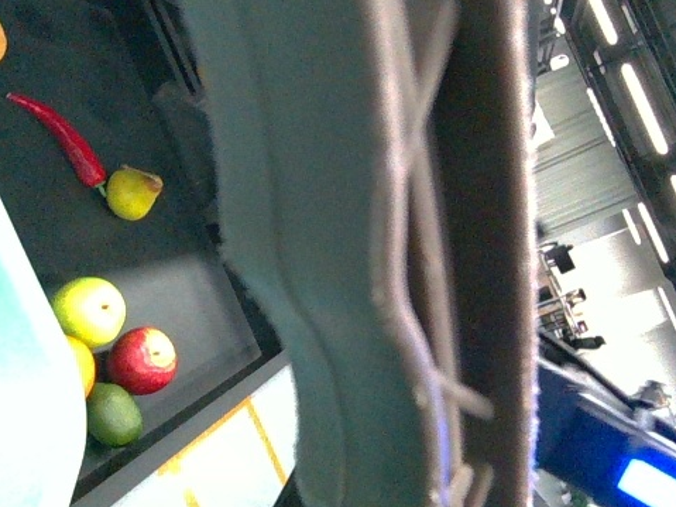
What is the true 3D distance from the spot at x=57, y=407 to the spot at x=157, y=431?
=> 492 mm
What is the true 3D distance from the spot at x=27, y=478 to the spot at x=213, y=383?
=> 622 mm
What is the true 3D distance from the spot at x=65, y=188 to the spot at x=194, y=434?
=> 357 mm
